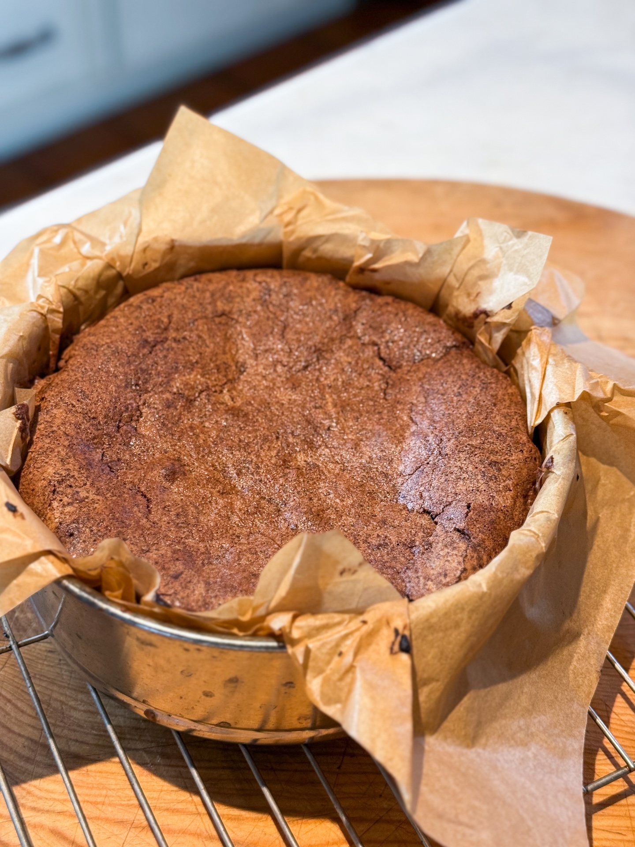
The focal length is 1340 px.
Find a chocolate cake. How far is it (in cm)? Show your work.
Pixel: (278, 434)
Edge pixels: (36, 422), (536, 451)
Size in the image = √((536 - 36)² + (451 - 422)²) = 501 px
Physical size ≈ 19.5 cm
Depth = focal length · physical size / size in the image = 1340 · 19.5 / 501 = 52.2 cm
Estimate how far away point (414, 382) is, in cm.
54.9
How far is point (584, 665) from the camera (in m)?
0.49
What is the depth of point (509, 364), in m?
0.56
